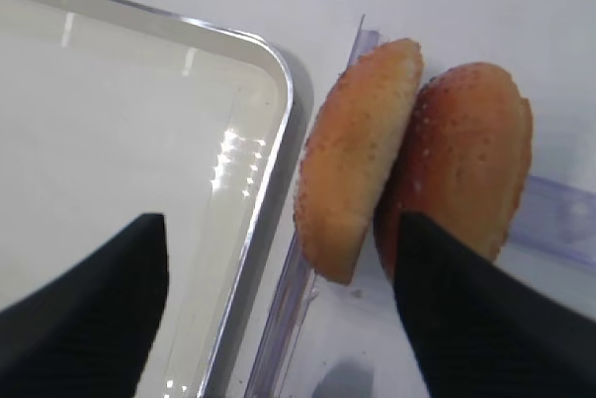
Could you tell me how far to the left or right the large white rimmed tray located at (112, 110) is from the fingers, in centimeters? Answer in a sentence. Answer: The TCP must translate sideways to align with the large white rimmed tray located at (112, 110), by 9 centimeters to the left.
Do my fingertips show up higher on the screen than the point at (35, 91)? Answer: No.
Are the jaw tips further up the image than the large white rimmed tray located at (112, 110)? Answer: No.
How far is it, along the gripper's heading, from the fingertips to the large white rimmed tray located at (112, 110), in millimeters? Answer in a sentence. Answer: Along the gripper's pointing direction, the large white rimmed tray located at (112, 110) lies ahead of the fingertips by 151 millimeters.
